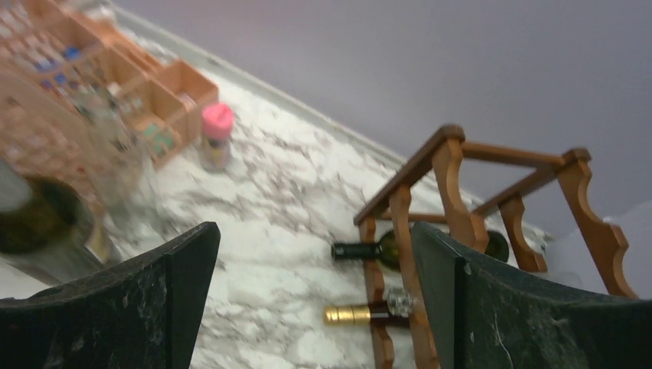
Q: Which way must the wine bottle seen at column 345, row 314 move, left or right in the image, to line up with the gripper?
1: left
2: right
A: 1: left
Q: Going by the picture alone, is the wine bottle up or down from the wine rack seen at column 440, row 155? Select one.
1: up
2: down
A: 2: down
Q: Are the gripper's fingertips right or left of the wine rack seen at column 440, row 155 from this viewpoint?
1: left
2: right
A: 1: left
